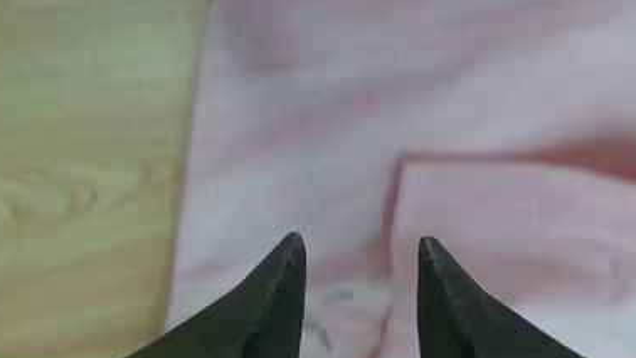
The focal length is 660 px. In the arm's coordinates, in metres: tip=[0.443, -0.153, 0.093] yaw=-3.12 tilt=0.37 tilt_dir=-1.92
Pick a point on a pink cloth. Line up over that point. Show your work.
Pink cloth: pixel (552, 14)
Spot straight below the gripper: (328, 111)
Offset right in the image ≈ 0.072 m
Offset up in the image ≈ 0.030 m
Image right, in the arm's axes = (cos(yaw), sin(yaw)) = (cos(-3.12), sin(-3.12)) = (-1.000, -0.022)
Image up, in the arm's axes = (-sin(yaw), cos(yaw)) = (0.022, -1.000)
Move = offset right × image right + offset up × image up = 0.072 × (-1.000, -0.022) + 0.030 × (0.022, -1.000) = (-0.071, -0.032) m
Goal = tip + move = (0.443, -0.153) + (-0.071, -0.032) = (0.372, -0.185) m
Length of the move = √((-0.071)² + (-0.032)²) = 0.078 m
Lined up already (within 0.02 m)? 0.078 ≥ 0.02, so no
